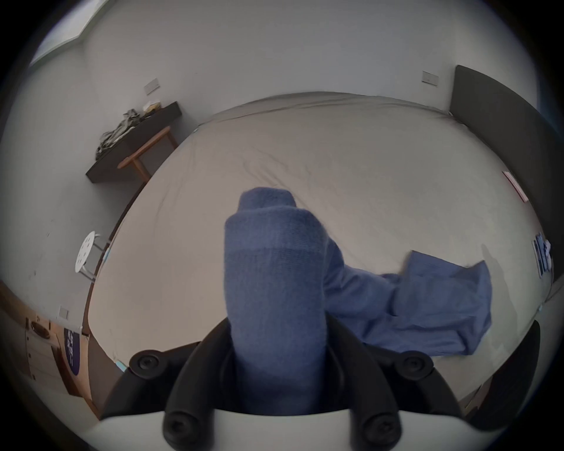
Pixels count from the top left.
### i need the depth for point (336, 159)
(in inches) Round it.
I'd estimate 16 in.

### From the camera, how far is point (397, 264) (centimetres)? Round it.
Maybe 23 cm.

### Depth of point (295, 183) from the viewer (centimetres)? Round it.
About 38 cm from the camera.

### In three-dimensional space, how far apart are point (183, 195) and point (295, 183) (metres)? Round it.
About 0.34 m.

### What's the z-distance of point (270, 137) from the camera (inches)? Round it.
22 in from the camera.

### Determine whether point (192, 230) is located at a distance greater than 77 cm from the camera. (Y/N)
N

